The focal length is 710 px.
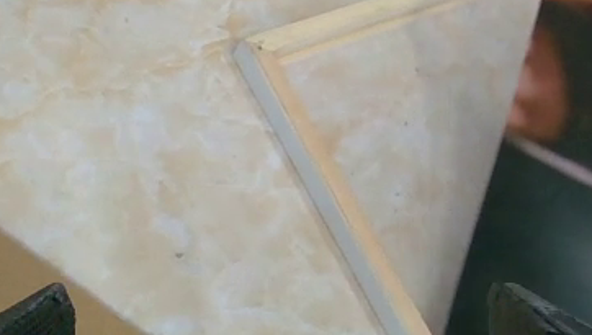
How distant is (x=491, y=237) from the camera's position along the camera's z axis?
0.430 meters

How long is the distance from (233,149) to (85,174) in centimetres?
9.1

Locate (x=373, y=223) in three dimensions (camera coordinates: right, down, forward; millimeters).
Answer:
(49, 36, 453)

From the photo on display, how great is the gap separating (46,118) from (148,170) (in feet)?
0.214

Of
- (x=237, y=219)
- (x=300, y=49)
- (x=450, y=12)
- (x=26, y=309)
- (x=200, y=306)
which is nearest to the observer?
(x=26, y=309)

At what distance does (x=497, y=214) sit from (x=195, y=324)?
193mm

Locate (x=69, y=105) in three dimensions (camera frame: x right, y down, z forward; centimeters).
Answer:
(-13.4, -3.6, 41.6)

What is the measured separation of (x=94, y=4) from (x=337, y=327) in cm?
25.2

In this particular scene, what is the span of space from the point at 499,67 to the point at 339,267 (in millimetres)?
217

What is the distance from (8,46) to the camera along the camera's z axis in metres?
0.418

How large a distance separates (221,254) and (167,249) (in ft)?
0.104

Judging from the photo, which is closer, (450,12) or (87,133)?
(87,133)

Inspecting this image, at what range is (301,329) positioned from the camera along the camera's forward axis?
0.408 m

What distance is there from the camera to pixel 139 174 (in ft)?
1.356

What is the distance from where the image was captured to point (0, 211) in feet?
1.239

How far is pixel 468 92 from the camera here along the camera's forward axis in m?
0.524

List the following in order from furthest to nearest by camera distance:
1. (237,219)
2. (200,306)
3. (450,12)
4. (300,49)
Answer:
(450,12) > (300,49) > (237,219) > (200,306)

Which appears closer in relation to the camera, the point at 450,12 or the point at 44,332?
the point at 44,332

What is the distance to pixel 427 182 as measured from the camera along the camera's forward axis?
0.480 meters

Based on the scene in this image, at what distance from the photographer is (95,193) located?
0.399 m

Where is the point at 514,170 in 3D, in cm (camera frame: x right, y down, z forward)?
(13.3, 0.3, 43.4)

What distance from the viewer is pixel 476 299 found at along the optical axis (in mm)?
415

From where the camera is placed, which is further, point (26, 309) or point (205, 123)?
point (205, 123)
